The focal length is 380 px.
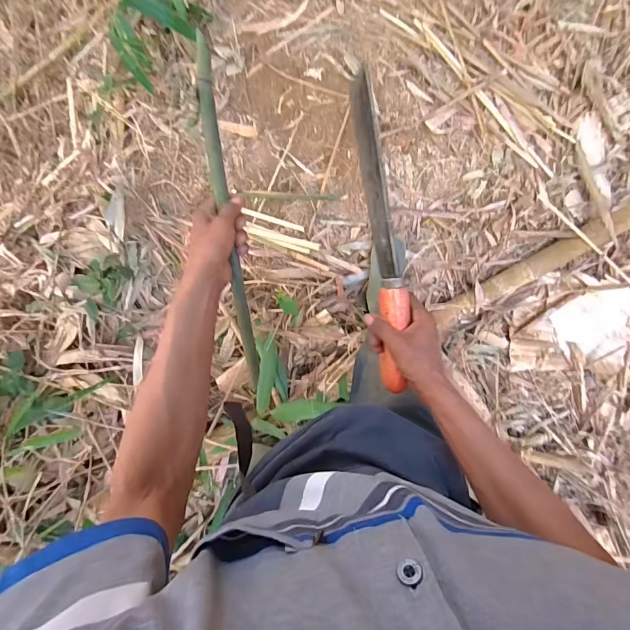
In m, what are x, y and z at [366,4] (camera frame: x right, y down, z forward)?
(0.162, -0.991, 1.177)

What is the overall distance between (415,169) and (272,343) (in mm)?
681

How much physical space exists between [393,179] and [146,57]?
84.3 cm

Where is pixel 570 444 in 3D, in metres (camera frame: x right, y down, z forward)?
(0.831, 0.418, 1.264)

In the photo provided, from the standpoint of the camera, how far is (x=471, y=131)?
1.157 meters

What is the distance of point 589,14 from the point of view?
118.7 cm

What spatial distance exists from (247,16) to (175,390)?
136.1 centimetres

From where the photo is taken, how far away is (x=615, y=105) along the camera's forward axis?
1167 mm

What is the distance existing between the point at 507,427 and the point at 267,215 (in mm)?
1022

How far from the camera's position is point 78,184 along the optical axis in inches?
51.97

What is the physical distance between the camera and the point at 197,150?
3.790ft

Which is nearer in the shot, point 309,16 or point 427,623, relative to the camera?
point 427,623

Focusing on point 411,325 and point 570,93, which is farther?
point 570,93

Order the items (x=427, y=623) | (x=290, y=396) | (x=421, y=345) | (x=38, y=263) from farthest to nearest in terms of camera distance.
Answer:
(x=38, y=263) → (x=290, y=396) → (x=421, y=345) → (x=427, y=623)

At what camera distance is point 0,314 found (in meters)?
1.219

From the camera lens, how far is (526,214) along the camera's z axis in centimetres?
117.7

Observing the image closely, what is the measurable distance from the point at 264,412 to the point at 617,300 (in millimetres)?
1150

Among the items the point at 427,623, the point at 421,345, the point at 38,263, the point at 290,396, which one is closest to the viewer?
the point at 427,623

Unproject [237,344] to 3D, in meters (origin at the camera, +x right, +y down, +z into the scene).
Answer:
(-0.229, 0.085, 1.139)

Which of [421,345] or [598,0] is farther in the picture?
[598,0]

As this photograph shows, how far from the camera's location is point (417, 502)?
10.05 inches

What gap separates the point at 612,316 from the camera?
123.7cm

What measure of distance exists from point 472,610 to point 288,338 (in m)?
0.930
